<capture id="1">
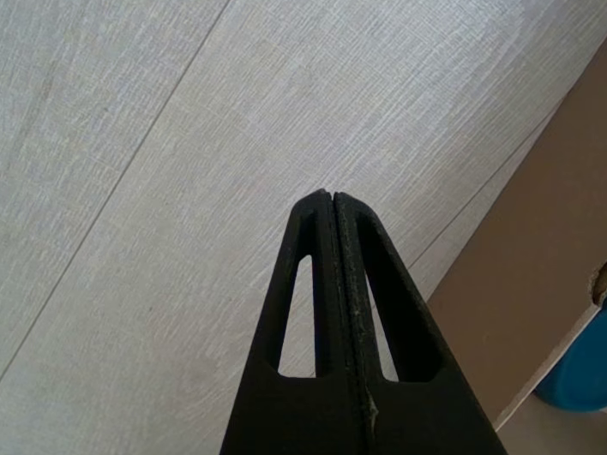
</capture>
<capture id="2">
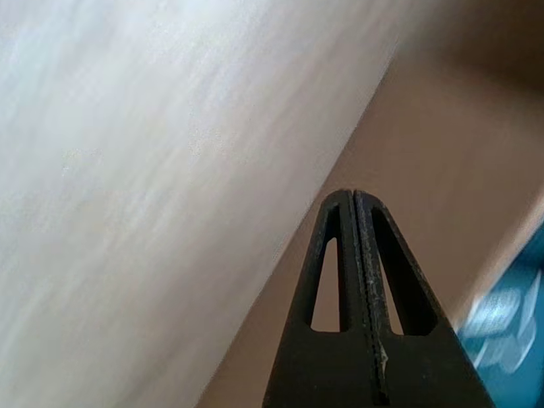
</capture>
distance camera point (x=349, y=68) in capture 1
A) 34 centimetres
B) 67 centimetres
A) 34 centimetres
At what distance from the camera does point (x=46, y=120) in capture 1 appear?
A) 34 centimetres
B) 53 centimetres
A) 34 centimetres
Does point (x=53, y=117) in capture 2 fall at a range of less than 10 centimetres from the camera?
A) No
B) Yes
A) No
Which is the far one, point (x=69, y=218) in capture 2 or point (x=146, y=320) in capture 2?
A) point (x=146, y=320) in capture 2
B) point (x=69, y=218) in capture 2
A) point (x=146, y=320) in capture 2
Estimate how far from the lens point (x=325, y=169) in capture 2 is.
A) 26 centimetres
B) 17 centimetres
A) 26 centimetres
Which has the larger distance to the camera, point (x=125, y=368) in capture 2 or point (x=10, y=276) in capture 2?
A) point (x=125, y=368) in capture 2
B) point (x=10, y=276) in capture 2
A) point (x=125, y=368) in capture 2
